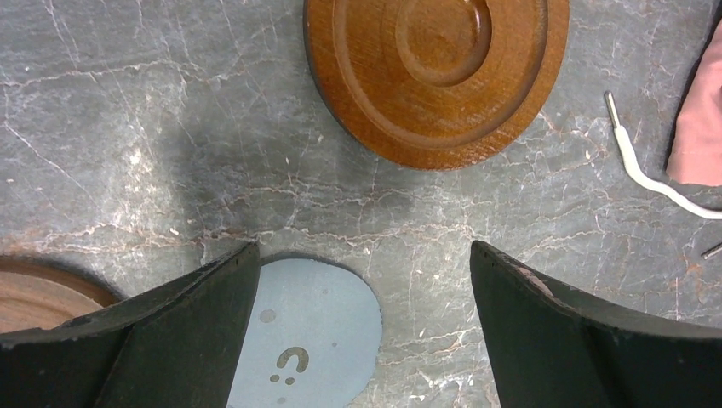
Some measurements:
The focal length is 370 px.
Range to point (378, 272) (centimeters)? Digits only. 17.2
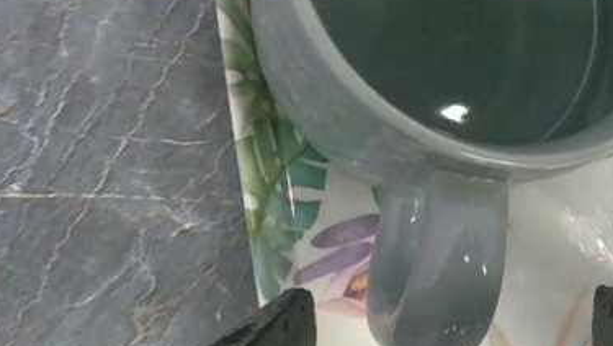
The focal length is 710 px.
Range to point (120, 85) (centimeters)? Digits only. 20.7
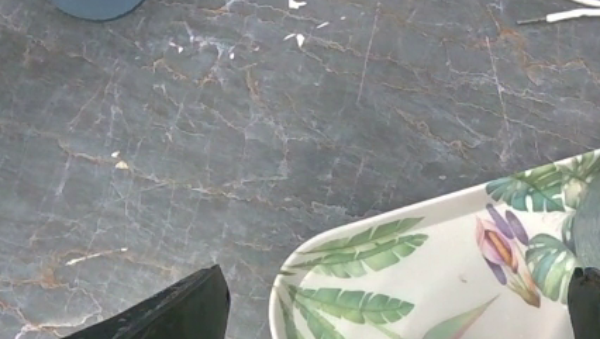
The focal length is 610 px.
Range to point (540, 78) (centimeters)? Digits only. 36.4
